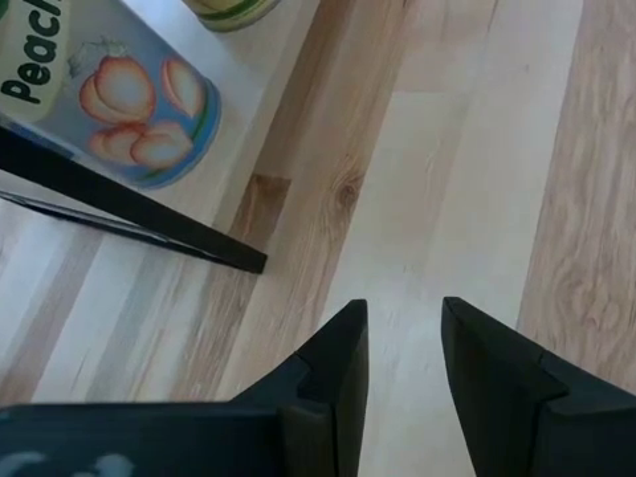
Report the distance the peach can at (64, 61) lies ahead of the fingertips along the gripper's heading. (in cm) Return JSON.

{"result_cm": 6.0}

Estimate how far the peach can at (64, 61) sits to the left or right of the gripper tips. (in cm) Return JSON. Positive means right.

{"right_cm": -11.3}

